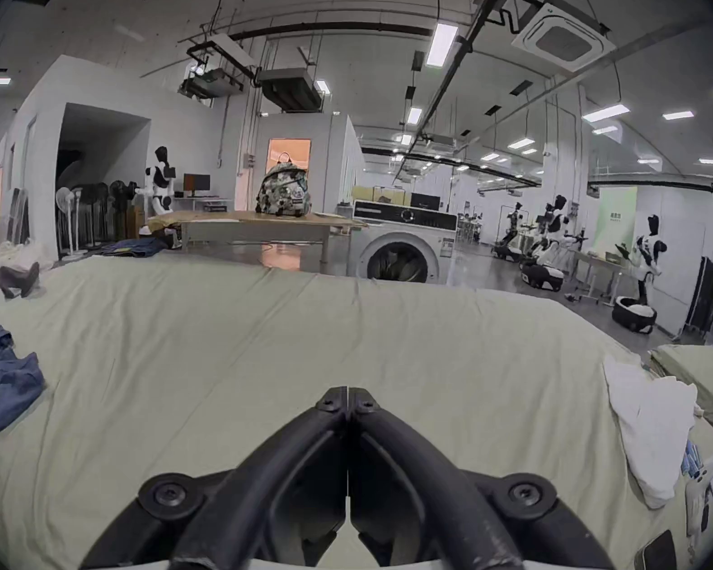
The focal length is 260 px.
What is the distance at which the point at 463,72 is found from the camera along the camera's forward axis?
501.5 cm

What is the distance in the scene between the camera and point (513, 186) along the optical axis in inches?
253.79

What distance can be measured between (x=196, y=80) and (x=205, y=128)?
1279 millimetres

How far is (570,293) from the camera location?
3.381 metres

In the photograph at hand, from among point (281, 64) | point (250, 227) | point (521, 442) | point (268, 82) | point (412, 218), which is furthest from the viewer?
point (281, 64)

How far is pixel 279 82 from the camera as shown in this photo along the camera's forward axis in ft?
13.176

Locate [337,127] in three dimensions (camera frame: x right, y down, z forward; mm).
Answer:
(-439, -3915, 5583)

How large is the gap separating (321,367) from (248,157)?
263.19 inches

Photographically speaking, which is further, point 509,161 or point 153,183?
point 509,161

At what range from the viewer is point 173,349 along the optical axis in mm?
357

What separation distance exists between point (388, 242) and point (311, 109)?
582.5 cm

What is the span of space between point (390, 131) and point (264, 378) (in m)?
8.489

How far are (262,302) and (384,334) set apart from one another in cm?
30.0

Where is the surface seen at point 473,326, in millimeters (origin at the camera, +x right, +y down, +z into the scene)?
(291, 103, 592)

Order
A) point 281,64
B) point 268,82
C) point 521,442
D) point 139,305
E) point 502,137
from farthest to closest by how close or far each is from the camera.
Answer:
point 502,137 → point 281,64 → point 268,82 → point 139,305 → point 521,442

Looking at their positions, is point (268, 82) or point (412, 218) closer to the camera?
point (412, 218)

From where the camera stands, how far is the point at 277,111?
218.48 inches

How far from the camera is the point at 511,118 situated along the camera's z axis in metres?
5.715

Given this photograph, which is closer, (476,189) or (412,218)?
(412,218)

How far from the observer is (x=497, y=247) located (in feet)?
19.610

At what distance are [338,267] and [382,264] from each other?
0.279m

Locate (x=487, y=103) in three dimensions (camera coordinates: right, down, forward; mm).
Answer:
(4276, -5757, 6162)

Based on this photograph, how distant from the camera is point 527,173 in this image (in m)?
6.528
